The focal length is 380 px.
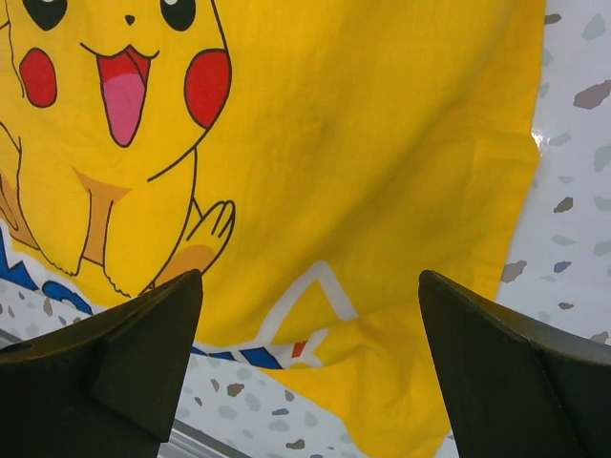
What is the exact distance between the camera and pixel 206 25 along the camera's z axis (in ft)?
0.620

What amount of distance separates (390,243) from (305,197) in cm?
6.4

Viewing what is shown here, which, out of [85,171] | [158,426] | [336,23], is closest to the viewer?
[158,426]

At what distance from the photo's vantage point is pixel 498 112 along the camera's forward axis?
23.6cm

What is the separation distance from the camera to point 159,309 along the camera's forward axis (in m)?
0.108

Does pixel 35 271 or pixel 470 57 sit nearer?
pixel 470 57

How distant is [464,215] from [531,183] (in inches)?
1.97

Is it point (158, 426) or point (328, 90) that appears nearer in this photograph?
point (158, 426)

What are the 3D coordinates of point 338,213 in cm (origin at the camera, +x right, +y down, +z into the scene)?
(1.4, -1.2, 20.6)

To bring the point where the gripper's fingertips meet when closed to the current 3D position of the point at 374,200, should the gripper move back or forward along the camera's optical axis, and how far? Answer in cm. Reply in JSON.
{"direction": "forward", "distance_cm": 6.4}

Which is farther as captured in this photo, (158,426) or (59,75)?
(59,75)

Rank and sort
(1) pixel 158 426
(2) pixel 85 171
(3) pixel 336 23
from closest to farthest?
(1) pixel 158 426 → (3) pixel 336 23 → (2) pixel 85 171

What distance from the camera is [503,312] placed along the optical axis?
0.099m

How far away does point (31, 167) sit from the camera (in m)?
0.243

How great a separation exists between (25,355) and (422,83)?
19.0cm

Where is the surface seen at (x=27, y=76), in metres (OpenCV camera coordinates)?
(-0.177, -0.098, 0.230)

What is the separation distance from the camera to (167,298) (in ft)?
0.373

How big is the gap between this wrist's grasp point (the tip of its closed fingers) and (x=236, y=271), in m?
0.080

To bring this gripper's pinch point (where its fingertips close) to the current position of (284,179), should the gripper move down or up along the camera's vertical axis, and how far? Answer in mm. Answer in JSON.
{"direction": "up", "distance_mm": 47}

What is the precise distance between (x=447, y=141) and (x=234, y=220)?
13.2 cm

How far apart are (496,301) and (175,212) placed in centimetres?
22.3

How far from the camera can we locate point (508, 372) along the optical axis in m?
0.082

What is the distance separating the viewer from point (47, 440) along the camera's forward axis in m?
0.066

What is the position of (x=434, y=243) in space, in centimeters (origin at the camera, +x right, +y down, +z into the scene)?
(7.8, 0.6, 24.0)

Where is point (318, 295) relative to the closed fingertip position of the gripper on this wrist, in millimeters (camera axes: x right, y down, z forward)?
(5, 19, 79)

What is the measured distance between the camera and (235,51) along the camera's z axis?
187mm
